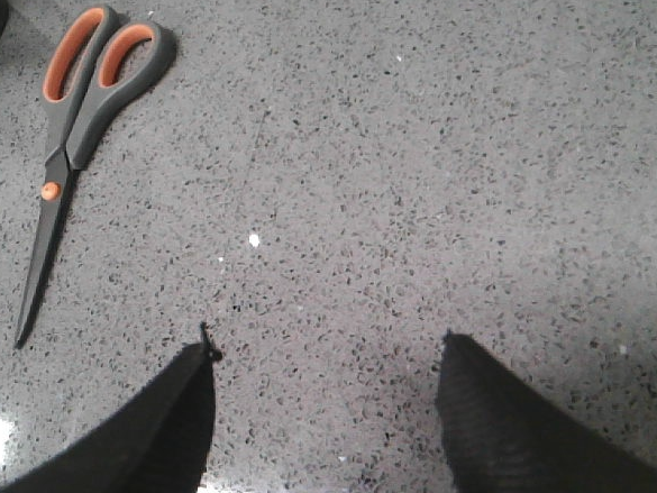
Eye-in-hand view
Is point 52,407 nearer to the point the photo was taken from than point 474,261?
nope
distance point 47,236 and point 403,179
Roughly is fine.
approximately 184 millimeters
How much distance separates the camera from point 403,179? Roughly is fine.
approximately 241 millimeters
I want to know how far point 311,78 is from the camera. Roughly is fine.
approximately 277 millimeters
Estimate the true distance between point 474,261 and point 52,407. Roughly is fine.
approximately 197 millimeters
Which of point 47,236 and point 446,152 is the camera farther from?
point 47,236
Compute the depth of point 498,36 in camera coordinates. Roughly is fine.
approximately 253 millimeters
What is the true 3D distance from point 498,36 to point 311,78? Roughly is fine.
approximately 91 millimeters
